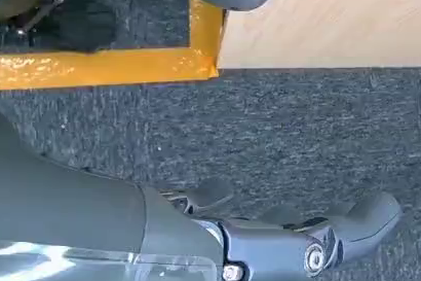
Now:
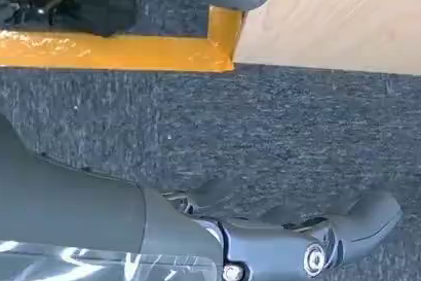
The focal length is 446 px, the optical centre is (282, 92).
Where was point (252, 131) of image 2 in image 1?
[241, 135]
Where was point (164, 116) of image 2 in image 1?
[153, 128]
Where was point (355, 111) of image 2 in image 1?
[342, 107]
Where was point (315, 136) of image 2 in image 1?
[305, 135]
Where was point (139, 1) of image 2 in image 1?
[118, 16]
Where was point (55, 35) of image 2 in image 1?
[37, 56]
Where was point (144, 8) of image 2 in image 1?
[124, 22]
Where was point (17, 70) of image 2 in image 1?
[1, 93]
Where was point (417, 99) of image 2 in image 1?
[401, 90]
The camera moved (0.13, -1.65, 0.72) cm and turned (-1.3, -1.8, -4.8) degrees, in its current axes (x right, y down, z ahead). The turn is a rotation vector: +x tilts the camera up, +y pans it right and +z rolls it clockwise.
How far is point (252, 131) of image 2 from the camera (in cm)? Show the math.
In image 1: (241, 135)
Lens distortion: small
With the camera's turn undone = (241, 135) rotated by (1.3, 1.8, 4.8) degrees = (252, 122)
Disparity in y = 122 - 131 = -9 px, too small to triangulate
Estimated depth: about 80.1 cm
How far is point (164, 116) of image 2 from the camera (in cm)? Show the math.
In image 1: (153, 128)
Lens distortion: small
With the camera's turn undone = (153, 128) rotated by (1.3, 1.8, 4.8) degrees = (166, 107)
Disparity in y = 107 - 116 = -9 px, too small to triangulate
Estimated depth: about 78.1 cm
